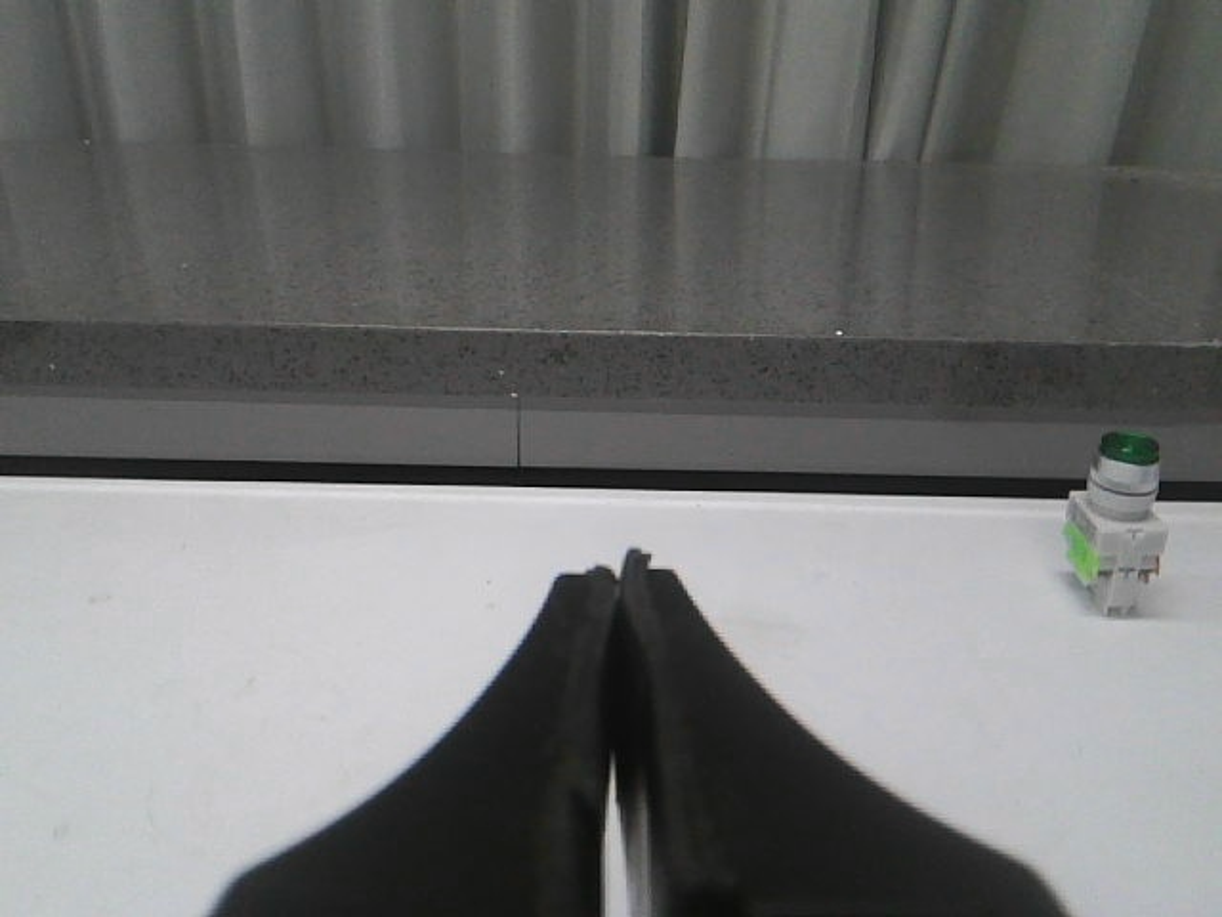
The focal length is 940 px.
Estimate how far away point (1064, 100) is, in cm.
107.3
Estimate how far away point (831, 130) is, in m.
1.050
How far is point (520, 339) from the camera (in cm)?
49.3
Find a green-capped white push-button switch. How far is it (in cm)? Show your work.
Position in the image: (1119, 549)
Edges: (1116, 432), (1116, 614)
Apparent span = 614 − 432 = 182 px
True span ≈ 8.6 cm
Depth = focal length × true span / apparent span = 940 × 8.6 / 182 = 44.4 cm
